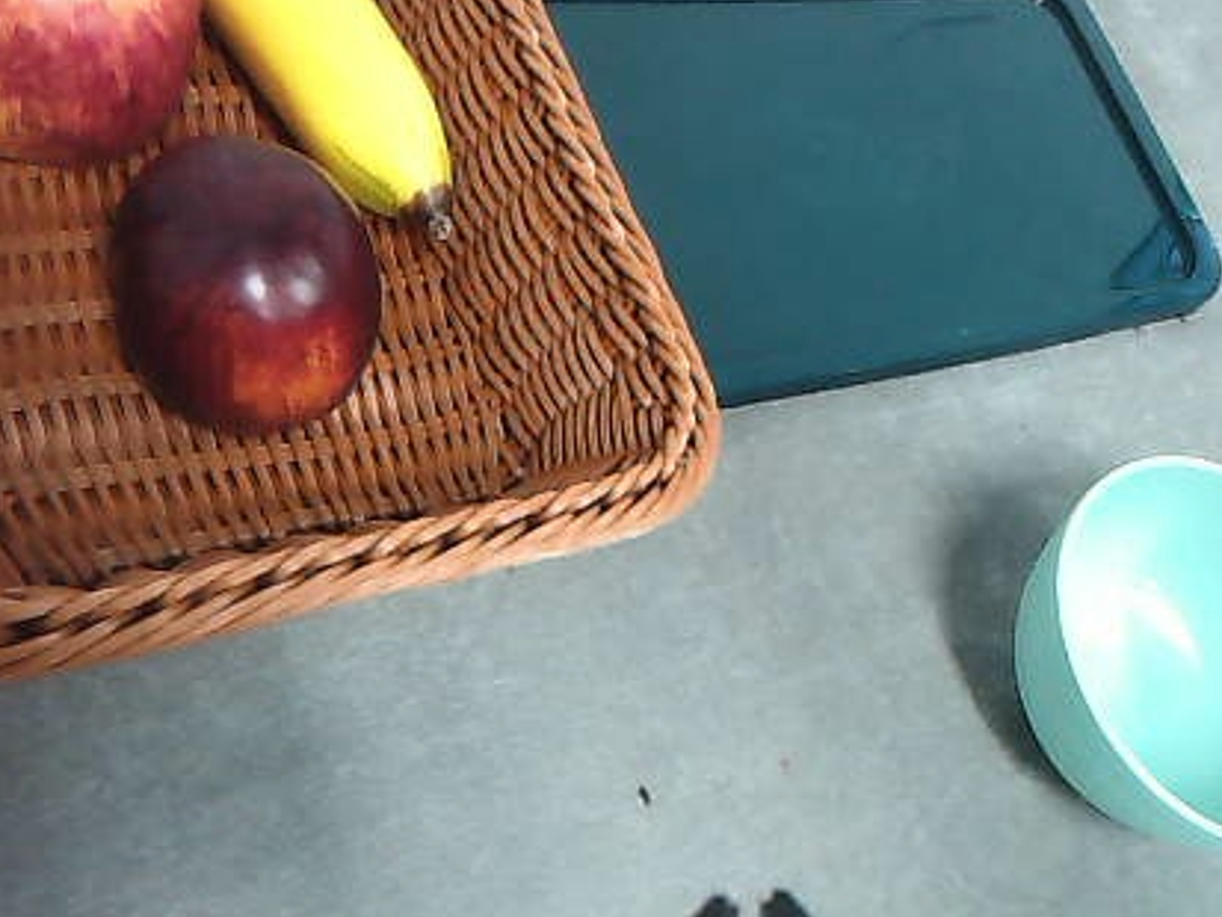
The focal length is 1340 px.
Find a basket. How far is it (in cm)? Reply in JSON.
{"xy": [557, 489], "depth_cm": 31.2}
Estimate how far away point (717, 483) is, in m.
0.406
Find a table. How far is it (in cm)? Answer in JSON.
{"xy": [377, 877], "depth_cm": 32.3}
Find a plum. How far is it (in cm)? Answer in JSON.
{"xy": [247, 285], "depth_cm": 29.3}
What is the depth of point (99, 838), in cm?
30.2
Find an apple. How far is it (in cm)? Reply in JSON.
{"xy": [34, 22], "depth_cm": 29.5}
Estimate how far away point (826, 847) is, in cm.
37.5
